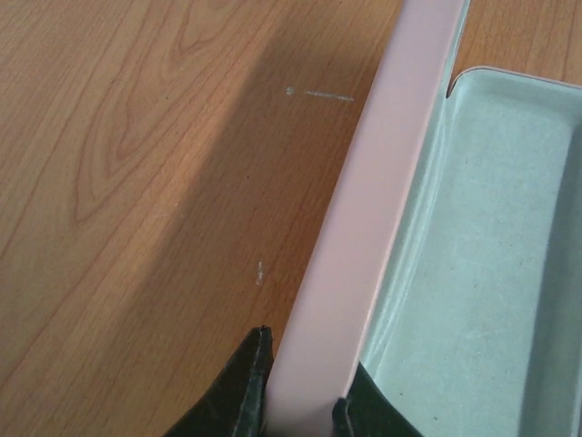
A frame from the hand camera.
The camera sees the point at [567, 150] at a depth of 15.3 cm.
The point at [380, 329] and the point at [540, 81] sit about 12.9 cm from each other.
As far as I can tell, the point at [147, 67] is 18.4 cm from the camera.
In camera coordinates, the point at [225, 167] has a depth of 16.5 cm.
